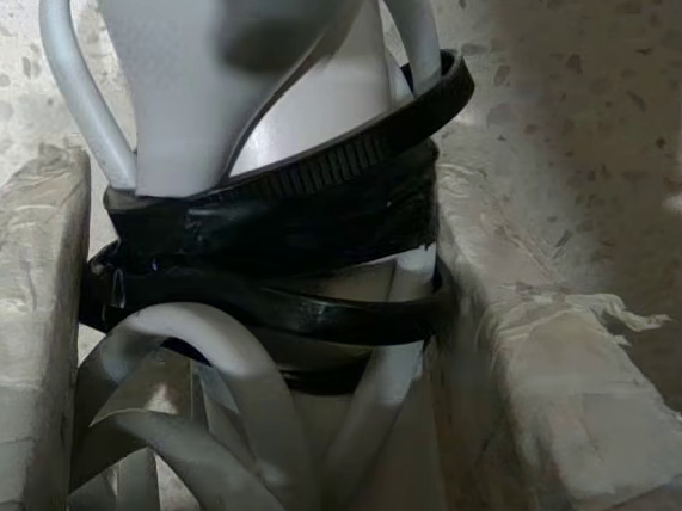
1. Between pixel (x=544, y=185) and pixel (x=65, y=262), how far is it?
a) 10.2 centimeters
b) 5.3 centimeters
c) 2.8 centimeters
a
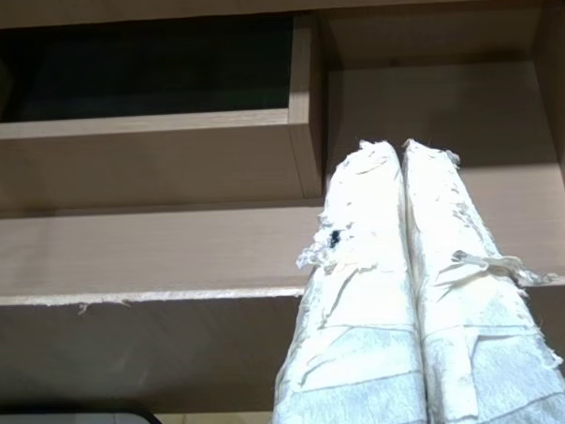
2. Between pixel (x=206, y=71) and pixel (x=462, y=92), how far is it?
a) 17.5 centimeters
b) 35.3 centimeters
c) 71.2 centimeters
b
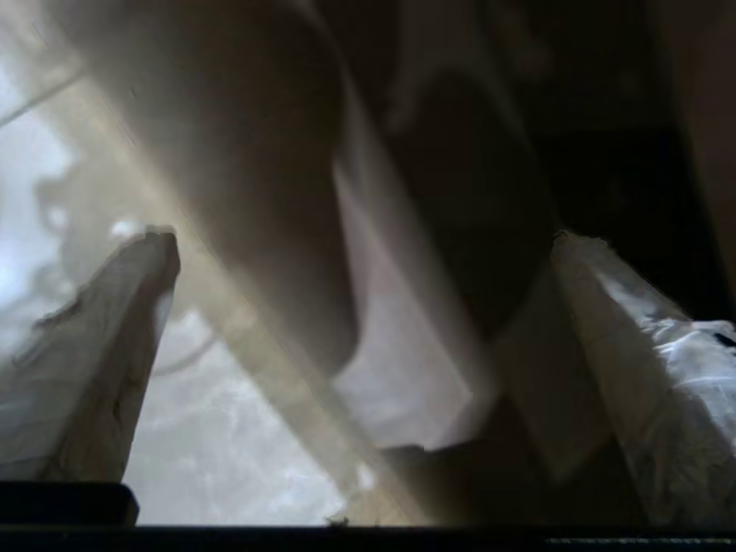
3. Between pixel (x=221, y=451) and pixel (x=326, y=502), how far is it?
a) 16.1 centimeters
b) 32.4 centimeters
a
